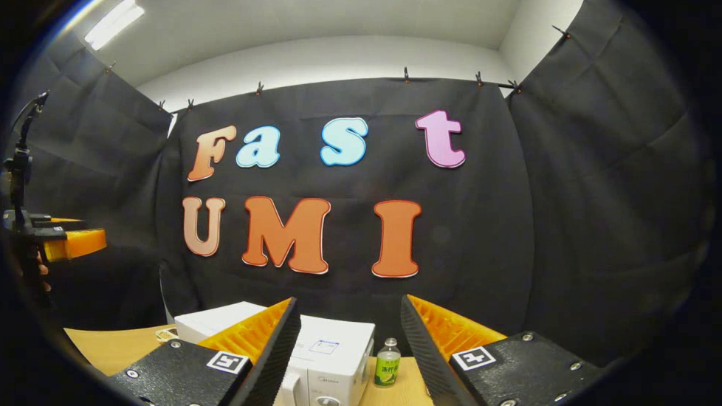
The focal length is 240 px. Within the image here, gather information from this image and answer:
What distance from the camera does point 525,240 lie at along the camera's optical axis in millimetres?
703

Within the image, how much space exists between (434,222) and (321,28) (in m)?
1.991

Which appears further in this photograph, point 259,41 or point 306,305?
point 259,41

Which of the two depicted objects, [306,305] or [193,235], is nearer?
[306,305]

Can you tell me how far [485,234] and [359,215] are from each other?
18.02 inches

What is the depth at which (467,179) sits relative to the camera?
2.604ft

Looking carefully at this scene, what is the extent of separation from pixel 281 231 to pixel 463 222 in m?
0.654

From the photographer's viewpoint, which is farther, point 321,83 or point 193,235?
point 321,83

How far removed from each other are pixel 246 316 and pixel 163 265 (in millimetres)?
623

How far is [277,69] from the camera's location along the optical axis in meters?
1.480

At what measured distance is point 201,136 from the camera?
3.063 ft

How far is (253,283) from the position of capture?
78.8cm

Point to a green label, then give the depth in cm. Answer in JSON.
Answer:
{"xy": [387, 363], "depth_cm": 49.1}

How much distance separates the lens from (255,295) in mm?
777

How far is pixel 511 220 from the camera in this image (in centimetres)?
73.1

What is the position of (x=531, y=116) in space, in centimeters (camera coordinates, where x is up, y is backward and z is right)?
(40.7, -73.3, 74.4)

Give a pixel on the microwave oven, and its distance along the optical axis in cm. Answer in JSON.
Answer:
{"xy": [317, 369], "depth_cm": 28.9}

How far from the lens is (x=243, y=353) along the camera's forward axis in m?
0.077

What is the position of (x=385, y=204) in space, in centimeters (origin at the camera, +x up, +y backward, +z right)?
(-0.5, -80.6, 8.6)
